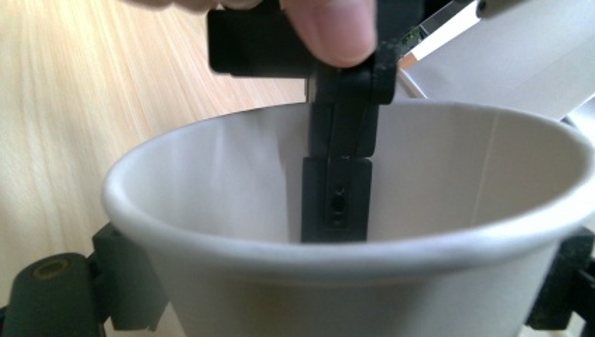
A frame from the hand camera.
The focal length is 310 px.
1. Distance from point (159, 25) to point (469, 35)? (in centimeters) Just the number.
26.2
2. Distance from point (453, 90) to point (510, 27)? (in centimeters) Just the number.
4.7
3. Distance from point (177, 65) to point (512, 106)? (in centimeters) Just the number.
25.3
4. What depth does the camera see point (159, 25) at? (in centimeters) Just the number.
28.7
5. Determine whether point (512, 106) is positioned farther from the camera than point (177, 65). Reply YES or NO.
NO.
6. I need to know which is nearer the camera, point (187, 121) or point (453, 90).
point (453, 90)
